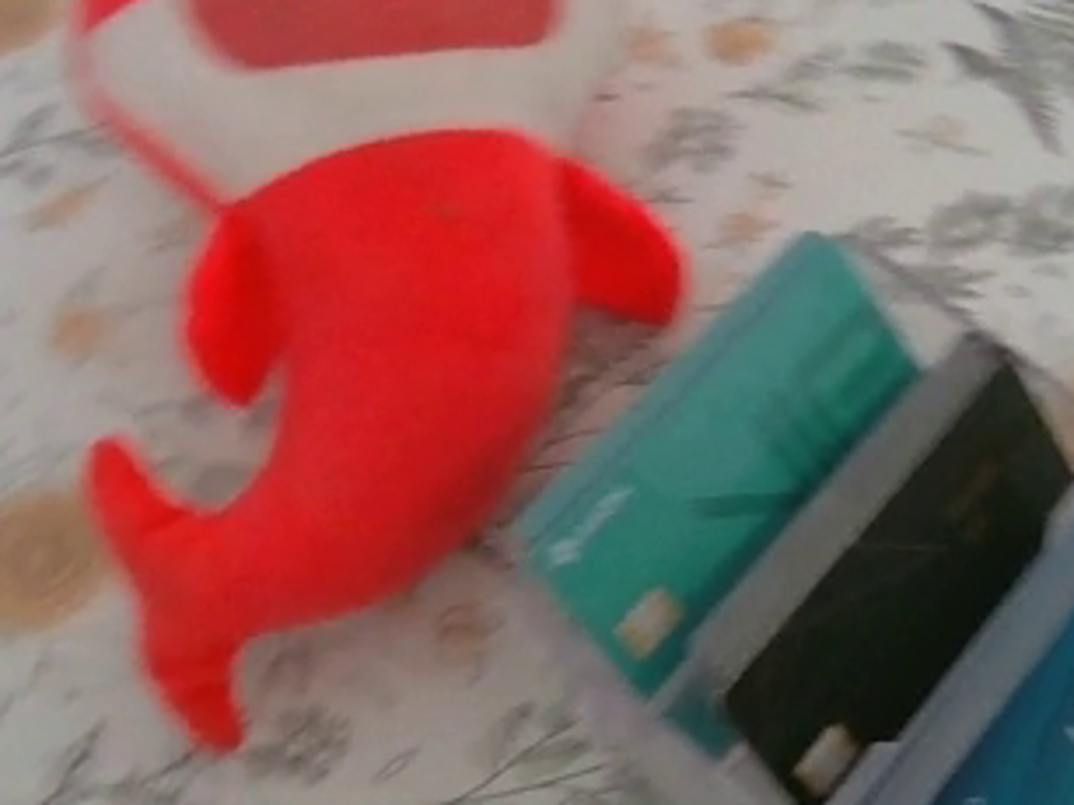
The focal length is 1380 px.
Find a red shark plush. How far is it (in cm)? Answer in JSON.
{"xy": [351, 19], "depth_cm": 29.1}
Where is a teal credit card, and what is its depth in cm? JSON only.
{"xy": [655, 523], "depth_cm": 24.8}
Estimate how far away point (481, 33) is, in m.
0.300
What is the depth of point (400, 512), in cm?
28.4
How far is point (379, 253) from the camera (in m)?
0.287
